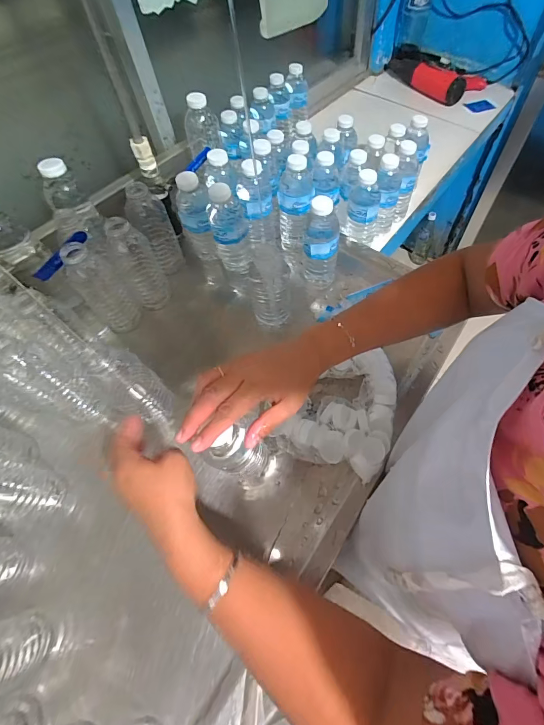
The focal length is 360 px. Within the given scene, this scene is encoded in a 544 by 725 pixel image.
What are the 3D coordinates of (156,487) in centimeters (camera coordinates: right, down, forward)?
(-10.0, 10.6, 37.2)

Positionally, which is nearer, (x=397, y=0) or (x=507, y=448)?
(x=507, y=448)

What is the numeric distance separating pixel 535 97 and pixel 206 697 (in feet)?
4.759

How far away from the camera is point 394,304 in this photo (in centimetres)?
38.4

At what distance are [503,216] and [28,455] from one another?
7.266 ft

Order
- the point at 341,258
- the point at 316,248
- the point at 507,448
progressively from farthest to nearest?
the point at 341,258
the point at 316,248
the point at 507,448

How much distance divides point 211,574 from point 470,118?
1.182 meters

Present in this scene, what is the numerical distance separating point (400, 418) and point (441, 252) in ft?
4.579

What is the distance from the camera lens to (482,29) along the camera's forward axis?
829 millimetres

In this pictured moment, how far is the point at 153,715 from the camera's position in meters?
0.438

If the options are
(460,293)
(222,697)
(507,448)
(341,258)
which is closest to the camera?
(507,448)

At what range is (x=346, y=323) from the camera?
0.387m

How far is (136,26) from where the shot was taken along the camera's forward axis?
50.2 cm

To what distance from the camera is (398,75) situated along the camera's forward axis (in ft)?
3.105

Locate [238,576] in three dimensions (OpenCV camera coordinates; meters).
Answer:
(-0.022, 0.172, 0.347)

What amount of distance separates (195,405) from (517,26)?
4.294 feet

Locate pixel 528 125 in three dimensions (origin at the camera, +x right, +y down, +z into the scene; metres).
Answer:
(0.840, -0.775, 0.953)

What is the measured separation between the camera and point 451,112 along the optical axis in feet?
2.811

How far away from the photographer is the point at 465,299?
1.220 ft

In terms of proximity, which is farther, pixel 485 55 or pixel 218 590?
pixel 485 55

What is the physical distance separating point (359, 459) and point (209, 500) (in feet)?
0.644

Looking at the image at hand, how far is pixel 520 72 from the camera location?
846 millimetres

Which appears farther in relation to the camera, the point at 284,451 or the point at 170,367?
the point at 170,367
